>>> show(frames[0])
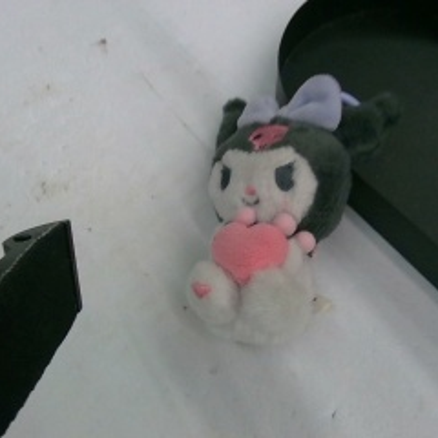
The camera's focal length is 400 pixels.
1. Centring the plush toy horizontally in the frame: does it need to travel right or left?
left
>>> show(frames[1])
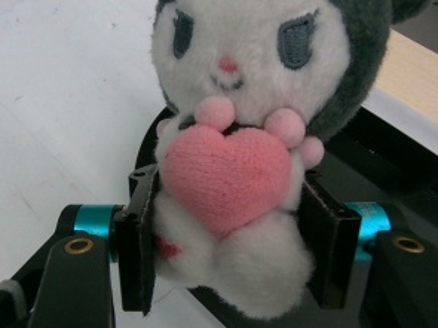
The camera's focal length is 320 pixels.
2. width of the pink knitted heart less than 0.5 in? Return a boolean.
false
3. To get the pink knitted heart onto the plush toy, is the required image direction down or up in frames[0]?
up
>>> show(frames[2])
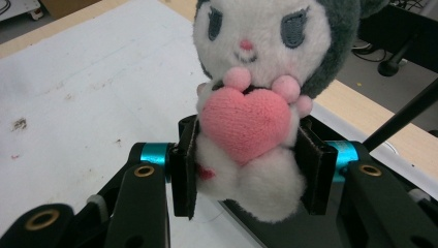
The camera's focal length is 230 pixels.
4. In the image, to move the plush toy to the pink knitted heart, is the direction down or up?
down
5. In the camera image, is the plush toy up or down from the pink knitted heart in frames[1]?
up
